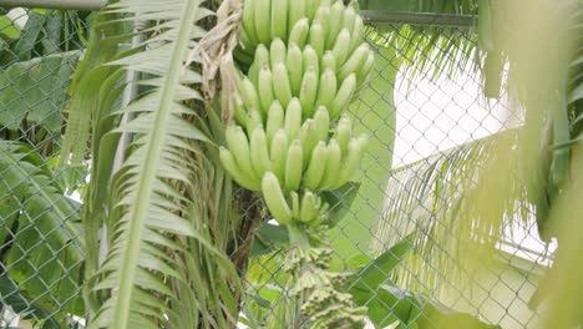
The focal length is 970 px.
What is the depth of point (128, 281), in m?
2.03
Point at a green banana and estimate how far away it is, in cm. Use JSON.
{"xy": [241, 150], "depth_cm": 222.1}
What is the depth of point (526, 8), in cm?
138.2
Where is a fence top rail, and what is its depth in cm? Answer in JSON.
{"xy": [419, 18], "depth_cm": 311.4}
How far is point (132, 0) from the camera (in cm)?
237.0
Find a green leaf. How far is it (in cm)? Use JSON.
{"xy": [381, 267], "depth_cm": 365.8}
